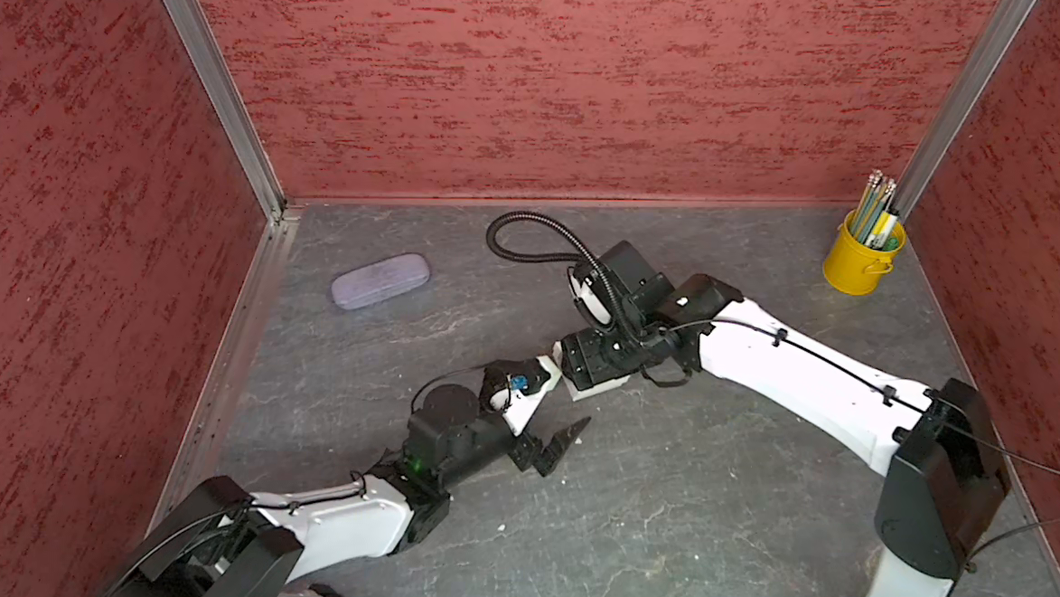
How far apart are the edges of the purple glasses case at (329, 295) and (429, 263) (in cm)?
17.1
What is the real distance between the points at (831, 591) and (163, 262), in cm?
99.1
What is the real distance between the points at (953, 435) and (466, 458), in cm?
46.8
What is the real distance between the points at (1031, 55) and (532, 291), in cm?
81.9
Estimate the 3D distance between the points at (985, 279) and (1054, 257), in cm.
15.0
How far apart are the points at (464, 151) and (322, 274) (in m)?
0.33
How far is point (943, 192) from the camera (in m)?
1.16
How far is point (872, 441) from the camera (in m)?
0.49
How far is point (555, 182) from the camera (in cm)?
123.2
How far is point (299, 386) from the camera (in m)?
0.99
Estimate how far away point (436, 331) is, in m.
1.06
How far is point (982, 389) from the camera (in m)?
1.04
